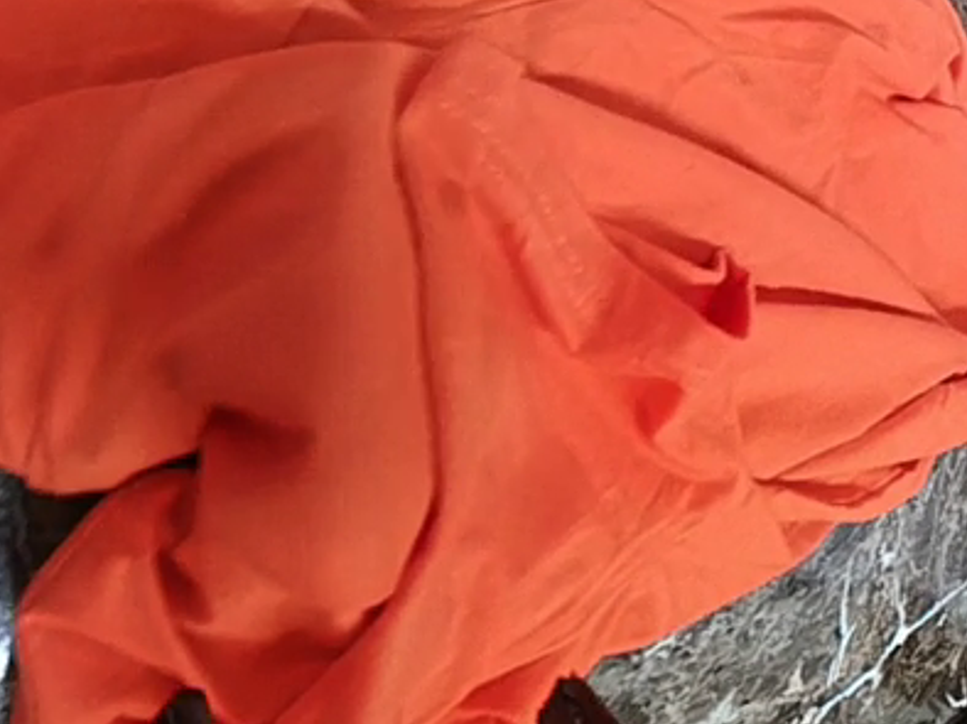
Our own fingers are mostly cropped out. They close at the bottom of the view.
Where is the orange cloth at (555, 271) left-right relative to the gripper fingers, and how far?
1.7 in right.
